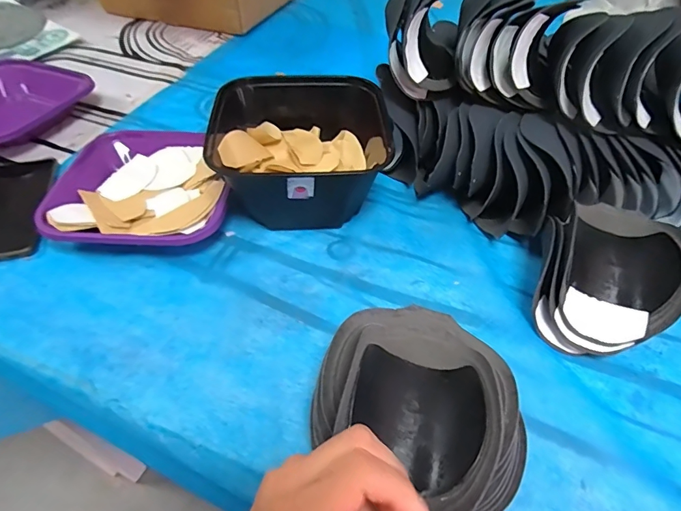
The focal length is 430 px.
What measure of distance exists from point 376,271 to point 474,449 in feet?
0.68

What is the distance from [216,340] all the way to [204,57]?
0.61m

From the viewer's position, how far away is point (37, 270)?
0.44 m

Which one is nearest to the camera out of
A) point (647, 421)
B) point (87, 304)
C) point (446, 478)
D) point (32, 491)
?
point (446, 478)

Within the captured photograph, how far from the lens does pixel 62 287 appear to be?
0.42 metres

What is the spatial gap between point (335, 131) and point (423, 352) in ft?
1.02

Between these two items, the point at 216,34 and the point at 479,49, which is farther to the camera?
the point at 216,34

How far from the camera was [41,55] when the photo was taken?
0.78 meters

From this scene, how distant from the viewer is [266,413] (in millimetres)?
343

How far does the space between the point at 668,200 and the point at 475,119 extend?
0.730 ft

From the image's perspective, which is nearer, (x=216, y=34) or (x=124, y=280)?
(x=124, y=280)

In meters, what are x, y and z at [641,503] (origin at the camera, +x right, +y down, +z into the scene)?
(0.210, 0.173, 0.296)

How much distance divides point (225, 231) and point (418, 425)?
295mm

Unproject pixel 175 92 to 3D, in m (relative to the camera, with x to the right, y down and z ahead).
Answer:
(-0.267, -0.264, 0.706)

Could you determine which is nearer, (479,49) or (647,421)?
(647,421)

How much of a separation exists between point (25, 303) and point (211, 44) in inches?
23.48

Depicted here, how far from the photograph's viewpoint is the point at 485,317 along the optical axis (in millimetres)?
396

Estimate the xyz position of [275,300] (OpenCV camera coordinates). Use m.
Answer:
(-0.063, 0.044, 0.422)

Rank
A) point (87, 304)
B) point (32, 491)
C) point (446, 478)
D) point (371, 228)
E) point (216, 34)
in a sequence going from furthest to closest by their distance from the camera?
point (32, 491), point (216, 34), point (371, 228), point (87, 304), point (446, 478)

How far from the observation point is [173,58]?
0.78 m

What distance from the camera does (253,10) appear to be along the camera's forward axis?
851mm

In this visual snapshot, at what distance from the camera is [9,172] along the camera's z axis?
552 millimetres

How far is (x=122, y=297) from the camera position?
41.6cm
